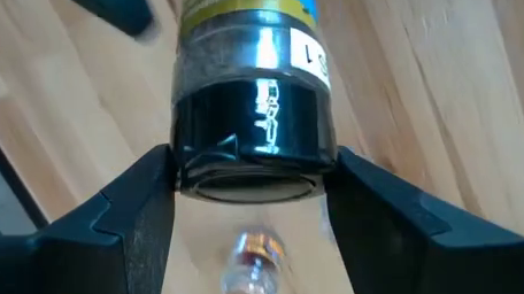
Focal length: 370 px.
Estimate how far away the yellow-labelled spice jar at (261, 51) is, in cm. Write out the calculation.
Real size ≈ 4.0 cm
Opposite edges: (176, 60), (323, 46)
Apparent size = sqrt((323 - 176)^2 + (60 - 46)^2) = 148 px
Depth = focal length * real size / apparent size = 370 * 4.0 / 148 = 10.0 cm
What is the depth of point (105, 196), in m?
0.072
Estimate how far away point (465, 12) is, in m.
0.203
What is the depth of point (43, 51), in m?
0.302
